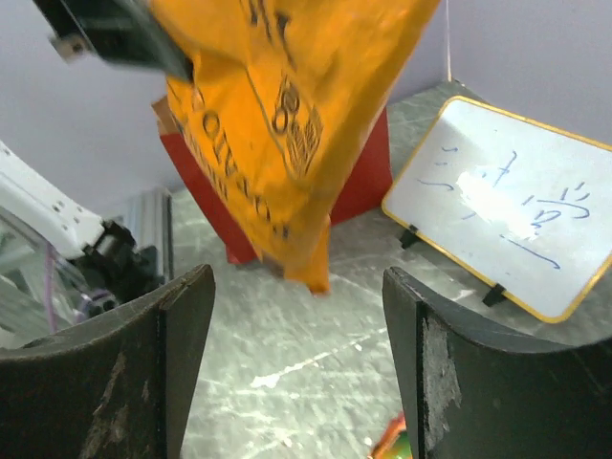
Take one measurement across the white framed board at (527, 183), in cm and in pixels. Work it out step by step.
Real size ≈ 21.1 cm
Endpoints: (470, 272), (561, 131)
Size in the image = √((561 - 470)² + (272 - 131)²) = 168 px
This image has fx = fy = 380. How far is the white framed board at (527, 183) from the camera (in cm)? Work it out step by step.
Depth = focal length · real size / size in the image = 380 · 21.1 / 168 = 47.7 cm
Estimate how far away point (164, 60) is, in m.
0.187
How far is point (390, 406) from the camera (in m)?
0.439
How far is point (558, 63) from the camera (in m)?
0.583
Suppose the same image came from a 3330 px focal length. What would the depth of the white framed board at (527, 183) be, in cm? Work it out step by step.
Depth = focal length · real size / size in the image = 3330 · 21.1 / 168 = 418.2 cm
